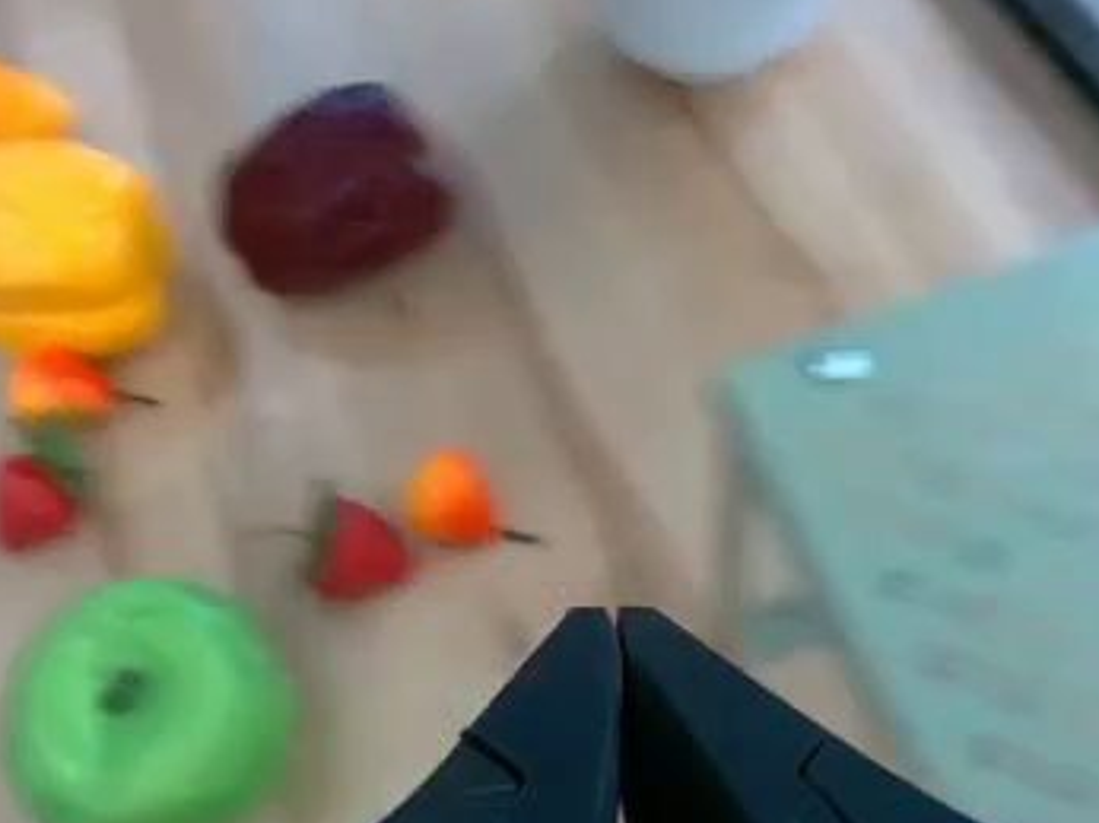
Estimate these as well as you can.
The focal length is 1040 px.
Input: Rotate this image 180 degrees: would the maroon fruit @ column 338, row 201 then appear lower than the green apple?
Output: yes
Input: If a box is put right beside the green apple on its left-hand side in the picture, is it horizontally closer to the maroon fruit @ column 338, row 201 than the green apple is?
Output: no
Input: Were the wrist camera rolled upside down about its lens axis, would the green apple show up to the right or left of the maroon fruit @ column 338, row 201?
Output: right
